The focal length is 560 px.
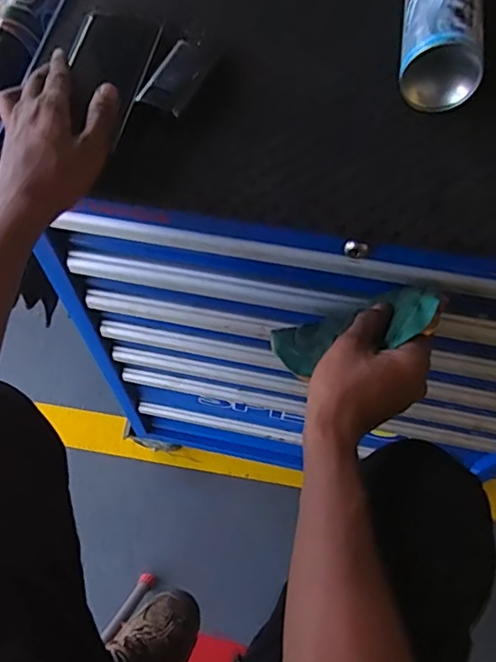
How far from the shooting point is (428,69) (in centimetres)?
51.3

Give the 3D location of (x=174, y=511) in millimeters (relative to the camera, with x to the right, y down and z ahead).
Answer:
(-181, 444, 1311)

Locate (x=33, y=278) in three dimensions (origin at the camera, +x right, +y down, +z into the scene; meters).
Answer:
(-0.334, -0.077, 0.853)

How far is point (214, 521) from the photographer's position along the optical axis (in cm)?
130.5

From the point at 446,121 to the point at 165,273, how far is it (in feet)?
1.02

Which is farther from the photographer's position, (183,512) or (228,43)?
(183,512)

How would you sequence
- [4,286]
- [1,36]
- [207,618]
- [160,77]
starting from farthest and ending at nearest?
[207,618]
[1,36]
[160,77]
[4,286]

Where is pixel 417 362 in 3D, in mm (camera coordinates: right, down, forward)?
(139, 29, 472)

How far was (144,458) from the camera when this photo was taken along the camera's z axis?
137.6 cm

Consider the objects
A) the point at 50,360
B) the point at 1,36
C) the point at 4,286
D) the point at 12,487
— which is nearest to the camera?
the point at 4,286

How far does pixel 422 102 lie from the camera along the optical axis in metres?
0.53

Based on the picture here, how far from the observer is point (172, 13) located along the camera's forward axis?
59.5 centimetres

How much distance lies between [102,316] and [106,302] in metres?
0.06

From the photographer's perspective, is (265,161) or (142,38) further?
(142,38)

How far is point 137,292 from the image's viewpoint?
2.300 ft

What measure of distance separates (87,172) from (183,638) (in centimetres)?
66.4

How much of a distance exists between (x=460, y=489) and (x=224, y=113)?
1.301ft

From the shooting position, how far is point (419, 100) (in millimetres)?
529

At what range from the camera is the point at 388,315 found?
1.698 feet

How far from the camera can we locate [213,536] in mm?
1290

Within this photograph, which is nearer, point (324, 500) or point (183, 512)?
point (324, 500)

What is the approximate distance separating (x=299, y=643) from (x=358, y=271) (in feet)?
1.07

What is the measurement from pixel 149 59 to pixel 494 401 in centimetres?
56.9
